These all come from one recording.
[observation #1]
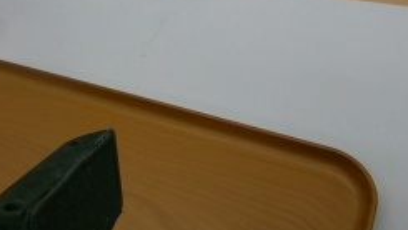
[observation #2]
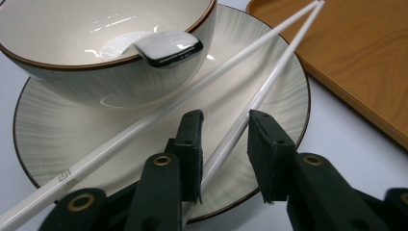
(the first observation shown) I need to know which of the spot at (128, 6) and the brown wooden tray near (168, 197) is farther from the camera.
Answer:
the spot at (128, 6)
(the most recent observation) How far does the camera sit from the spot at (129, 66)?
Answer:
83 millimetres
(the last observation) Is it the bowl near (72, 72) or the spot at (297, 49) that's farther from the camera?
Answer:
the spot at (297, 49)
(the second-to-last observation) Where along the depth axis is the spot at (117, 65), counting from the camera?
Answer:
347 millimetres
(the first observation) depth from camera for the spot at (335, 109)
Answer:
261 millimetres
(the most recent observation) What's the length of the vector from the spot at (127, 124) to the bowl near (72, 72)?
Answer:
67 millimetres
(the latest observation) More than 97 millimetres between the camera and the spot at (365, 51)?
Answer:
yes
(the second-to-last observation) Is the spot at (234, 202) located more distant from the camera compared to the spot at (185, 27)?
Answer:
no
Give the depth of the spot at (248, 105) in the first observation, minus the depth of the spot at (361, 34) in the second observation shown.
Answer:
85 millimetres
